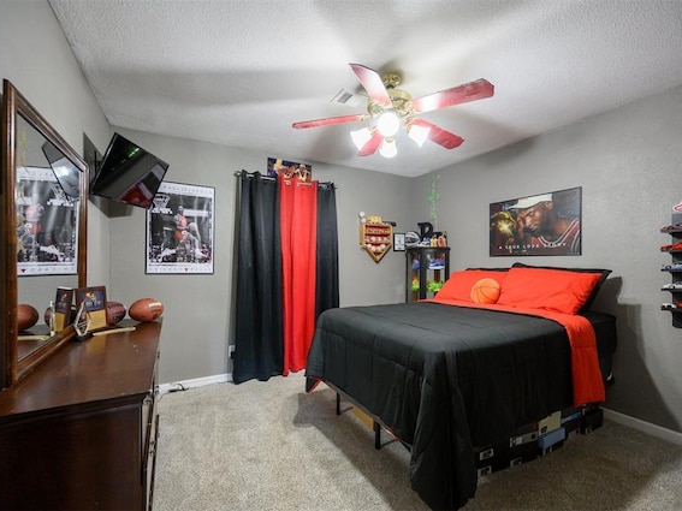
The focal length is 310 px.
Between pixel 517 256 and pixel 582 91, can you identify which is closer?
pixel 582 91

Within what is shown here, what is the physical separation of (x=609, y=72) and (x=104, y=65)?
3.18 metres

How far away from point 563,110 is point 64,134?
11.0 feet

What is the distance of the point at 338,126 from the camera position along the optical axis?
2813mm

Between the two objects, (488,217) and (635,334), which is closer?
(635,334)

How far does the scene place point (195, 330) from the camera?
10.4 feet

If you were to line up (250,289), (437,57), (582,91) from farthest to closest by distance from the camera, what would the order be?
(250,289) > (582,91) > (437,57)

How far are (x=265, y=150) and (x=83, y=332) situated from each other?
2.42 meters

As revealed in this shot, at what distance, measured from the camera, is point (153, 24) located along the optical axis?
165cm

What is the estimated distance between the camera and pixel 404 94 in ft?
6.59

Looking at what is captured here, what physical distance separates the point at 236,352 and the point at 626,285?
135 inches

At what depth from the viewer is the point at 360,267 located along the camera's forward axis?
160 inches

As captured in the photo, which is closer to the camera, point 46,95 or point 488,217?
point 46,95

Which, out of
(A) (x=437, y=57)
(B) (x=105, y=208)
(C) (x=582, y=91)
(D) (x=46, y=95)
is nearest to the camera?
(D) (x=46, y=95)

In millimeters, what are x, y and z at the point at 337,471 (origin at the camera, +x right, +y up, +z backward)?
(-16, -1257, -1822)

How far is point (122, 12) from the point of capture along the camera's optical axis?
1579 millimetres

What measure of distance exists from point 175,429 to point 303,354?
4.84 feet

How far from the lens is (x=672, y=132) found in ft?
6.85

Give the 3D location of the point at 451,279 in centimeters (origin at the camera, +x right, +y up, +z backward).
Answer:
(119, -26, -329)

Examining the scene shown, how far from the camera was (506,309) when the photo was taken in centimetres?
237

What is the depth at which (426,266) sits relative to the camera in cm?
388

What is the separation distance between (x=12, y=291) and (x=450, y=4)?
206cm

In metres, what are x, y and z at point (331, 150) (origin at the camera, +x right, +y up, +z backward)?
(-0.10, 1.14, -3.42)
